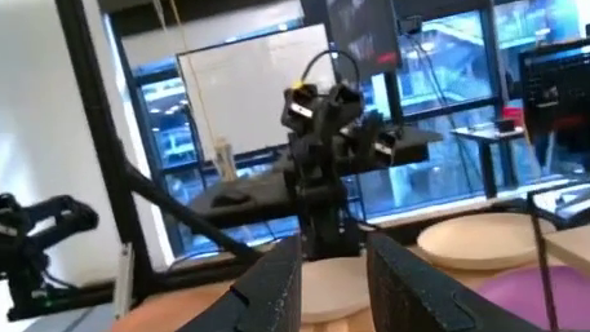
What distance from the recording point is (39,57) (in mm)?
3234

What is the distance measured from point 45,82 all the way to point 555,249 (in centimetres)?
369.6

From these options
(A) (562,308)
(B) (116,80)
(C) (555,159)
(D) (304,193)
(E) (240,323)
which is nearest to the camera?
(E) (240,323)

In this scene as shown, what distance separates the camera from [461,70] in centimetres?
381.9

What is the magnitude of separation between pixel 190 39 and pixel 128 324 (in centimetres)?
344.4

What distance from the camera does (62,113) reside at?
10.784ft

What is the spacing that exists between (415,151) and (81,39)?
79.2 cm

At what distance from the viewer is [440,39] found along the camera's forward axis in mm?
3806

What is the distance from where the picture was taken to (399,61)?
1.050 m

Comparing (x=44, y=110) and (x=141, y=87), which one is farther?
(x=141, y=87)

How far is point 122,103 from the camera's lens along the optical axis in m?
3.737

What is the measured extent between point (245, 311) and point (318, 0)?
3877mm

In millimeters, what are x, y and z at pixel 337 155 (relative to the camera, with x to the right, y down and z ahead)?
(65, -15, 640)

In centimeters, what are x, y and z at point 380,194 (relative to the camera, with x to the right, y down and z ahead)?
(76.7, 25.7, 376.3)

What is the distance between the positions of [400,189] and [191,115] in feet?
6.403

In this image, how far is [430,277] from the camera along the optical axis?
0.256ft

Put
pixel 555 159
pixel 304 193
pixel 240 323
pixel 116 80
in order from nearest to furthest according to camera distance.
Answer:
pixel 240 323
pixel 304 193
pixel 555 159
pixel 116 80

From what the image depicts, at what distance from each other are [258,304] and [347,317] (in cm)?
52.0

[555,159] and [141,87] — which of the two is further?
[141,87]

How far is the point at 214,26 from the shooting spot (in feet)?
12.220

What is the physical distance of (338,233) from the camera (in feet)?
2.507

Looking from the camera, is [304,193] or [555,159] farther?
[555,159]

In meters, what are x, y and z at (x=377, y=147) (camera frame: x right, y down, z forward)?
(0.126, -0.027, 0.638)
